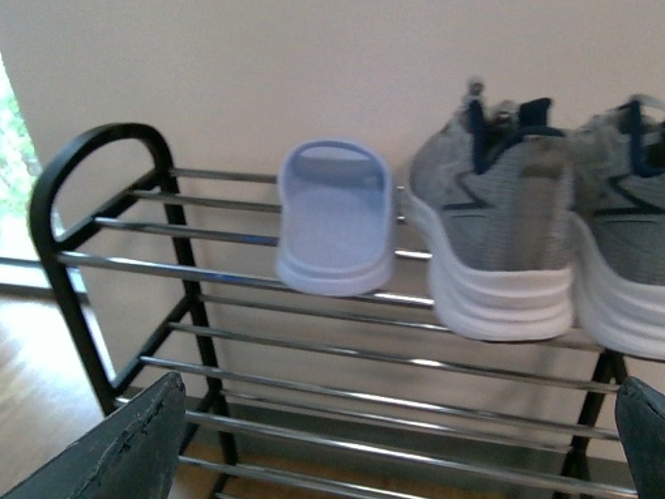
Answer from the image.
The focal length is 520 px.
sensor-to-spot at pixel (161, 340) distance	62.2 cm
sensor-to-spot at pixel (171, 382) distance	9.4 cm
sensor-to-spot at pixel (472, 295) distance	28.8 cm
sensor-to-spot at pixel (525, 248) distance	27.0 cm
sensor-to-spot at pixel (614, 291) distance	27.5 cm
